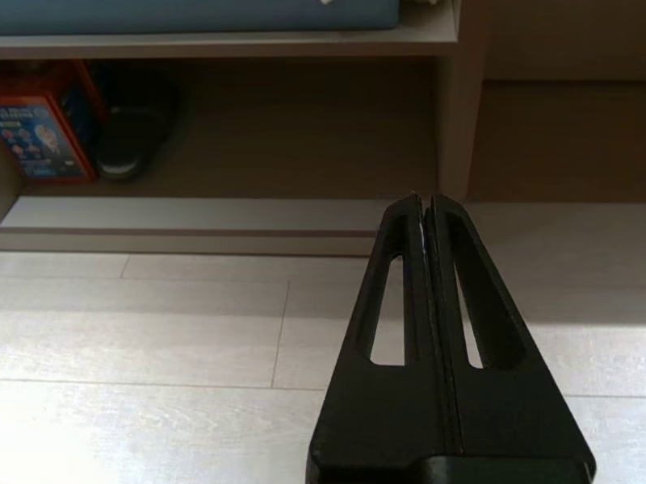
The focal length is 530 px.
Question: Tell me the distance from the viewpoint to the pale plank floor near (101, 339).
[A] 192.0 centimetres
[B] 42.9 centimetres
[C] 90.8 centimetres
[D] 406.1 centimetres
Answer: C

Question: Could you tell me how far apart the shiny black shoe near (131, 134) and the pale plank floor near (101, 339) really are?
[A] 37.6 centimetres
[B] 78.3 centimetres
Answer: A

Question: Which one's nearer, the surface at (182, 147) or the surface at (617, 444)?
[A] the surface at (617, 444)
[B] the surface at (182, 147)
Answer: A

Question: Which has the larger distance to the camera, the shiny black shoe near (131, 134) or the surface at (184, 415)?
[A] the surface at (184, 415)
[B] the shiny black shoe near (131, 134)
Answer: B

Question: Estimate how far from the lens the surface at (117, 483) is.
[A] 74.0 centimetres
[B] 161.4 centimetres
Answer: A

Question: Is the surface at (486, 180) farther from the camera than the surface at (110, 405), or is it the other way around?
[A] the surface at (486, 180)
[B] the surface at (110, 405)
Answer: A

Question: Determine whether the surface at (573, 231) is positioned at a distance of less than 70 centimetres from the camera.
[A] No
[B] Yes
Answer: A

